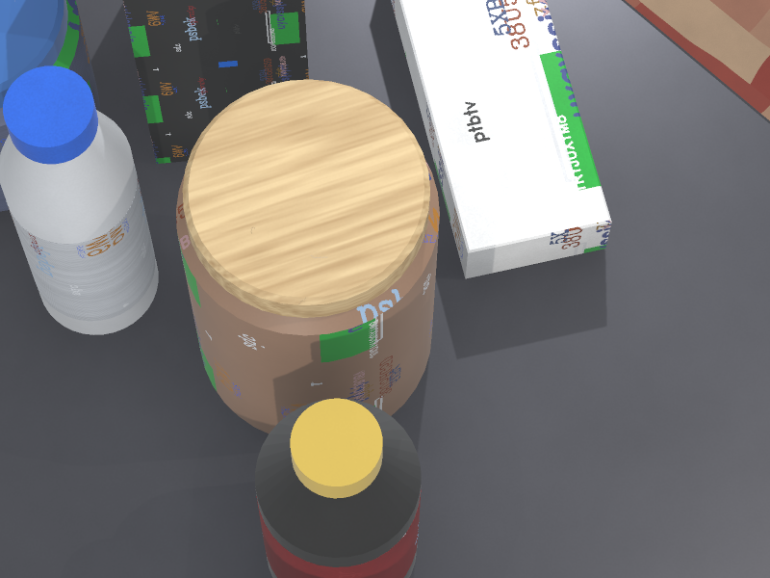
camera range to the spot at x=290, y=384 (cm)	81.3
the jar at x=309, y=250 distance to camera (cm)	75.6
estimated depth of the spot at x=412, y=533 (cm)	80.4
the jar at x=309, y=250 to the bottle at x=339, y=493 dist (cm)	8.0
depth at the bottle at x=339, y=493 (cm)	75.0
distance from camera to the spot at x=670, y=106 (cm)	93.1
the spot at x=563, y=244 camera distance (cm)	89.3
